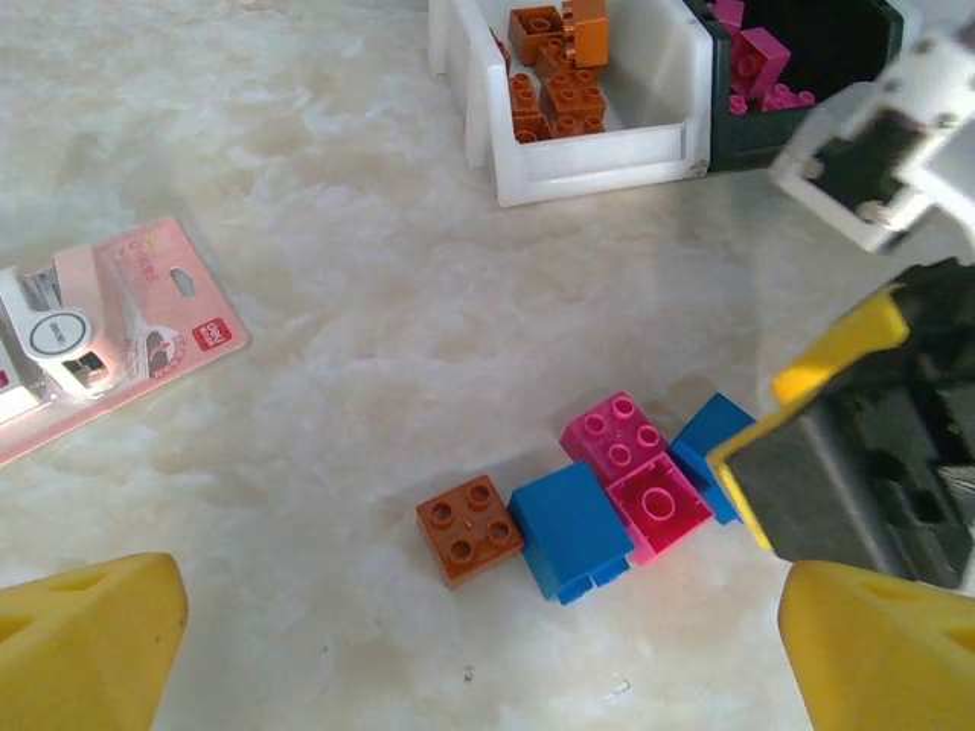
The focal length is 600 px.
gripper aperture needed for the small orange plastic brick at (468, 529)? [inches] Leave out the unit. 1.2
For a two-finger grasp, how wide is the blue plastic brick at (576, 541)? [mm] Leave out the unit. 38
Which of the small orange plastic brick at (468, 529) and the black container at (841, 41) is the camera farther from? black container
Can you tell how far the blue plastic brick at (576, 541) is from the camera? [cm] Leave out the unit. 21.6
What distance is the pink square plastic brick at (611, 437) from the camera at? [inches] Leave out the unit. 9.9
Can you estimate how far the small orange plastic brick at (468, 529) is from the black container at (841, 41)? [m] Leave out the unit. 0.364
